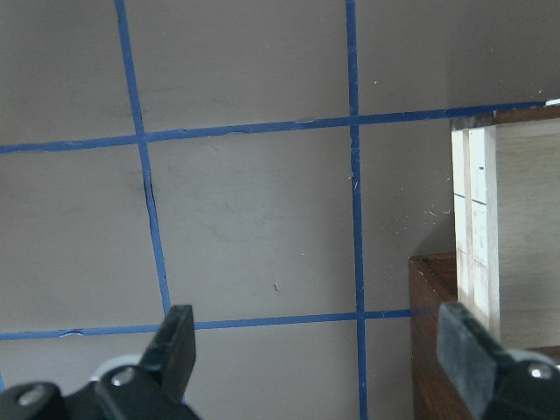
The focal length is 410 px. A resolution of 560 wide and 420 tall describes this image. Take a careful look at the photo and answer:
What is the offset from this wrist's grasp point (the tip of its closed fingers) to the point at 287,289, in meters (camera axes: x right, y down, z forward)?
(-0.011, 0.059, 0.337)

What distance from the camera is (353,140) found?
1.489ft

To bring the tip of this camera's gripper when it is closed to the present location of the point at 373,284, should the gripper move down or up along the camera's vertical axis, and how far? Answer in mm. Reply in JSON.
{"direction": "down", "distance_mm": 53}

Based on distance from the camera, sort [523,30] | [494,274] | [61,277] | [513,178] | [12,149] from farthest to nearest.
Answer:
[61,277] → [12,149] → [523,30] → [513,178] → [494,274]

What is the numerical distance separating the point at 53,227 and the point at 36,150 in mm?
92

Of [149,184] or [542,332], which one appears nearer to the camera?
[542,332]

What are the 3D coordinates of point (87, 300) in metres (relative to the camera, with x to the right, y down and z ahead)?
(-0.245, 0.113, 0.504)

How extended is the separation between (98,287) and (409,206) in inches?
15.19

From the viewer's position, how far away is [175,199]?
1.549 ft

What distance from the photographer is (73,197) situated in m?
0.473

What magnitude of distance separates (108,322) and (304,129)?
33.9 cm

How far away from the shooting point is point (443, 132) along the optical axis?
1.479ft

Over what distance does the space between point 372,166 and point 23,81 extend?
1.291 ft

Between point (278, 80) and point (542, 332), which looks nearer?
point (542, 332)

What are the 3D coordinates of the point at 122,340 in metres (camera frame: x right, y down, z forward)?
(-0.207, 0.167, 0.517)

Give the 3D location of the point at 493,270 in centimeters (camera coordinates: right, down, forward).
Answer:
(15.7, 4.7, 31.0)

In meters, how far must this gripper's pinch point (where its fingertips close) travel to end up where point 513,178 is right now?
0.265

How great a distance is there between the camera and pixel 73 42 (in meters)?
0.433

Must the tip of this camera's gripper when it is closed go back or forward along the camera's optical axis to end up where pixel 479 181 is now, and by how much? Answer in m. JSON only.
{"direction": "forward", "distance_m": 0.147}

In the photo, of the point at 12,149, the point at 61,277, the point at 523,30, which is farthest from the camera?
the point at 61,277

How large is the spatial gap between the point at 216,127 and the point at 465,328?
0.376 meters

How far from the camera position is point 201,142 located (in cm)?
45.6

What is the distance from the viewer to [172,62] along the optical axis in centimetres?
43.6

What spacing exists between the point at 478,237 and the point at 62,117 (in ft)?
1.432

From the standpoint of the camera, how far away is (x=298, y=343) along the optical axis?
51.4cm

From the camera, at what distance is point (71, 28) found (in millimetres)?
429
